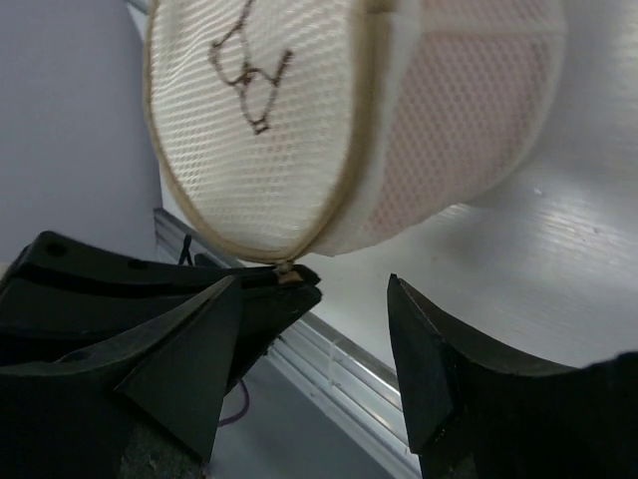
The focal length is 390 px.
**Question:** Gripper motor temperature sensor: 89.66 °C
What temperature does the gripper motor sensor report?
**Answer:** The gripper motor sensor reports a temperature of 89.66 °C.

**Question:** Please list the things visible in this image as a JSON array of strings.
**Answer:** ["mesh fabric item with tan trim", "black gripper fingers", "shiny pale surface", "metal rail"]

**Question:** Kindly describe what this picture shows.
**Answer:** A black robotic gripper is positioned beside a pale mesh fabric item with tan trim and a dark stitched design, above a shiny surface bordered by a metal rail.

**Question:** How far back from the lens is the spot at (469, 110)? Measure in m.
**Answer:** 0.145 m

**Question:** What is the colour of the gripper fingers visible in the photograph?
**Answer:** Black

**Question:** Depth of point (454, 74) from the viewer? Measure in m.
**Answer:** 0.134 m

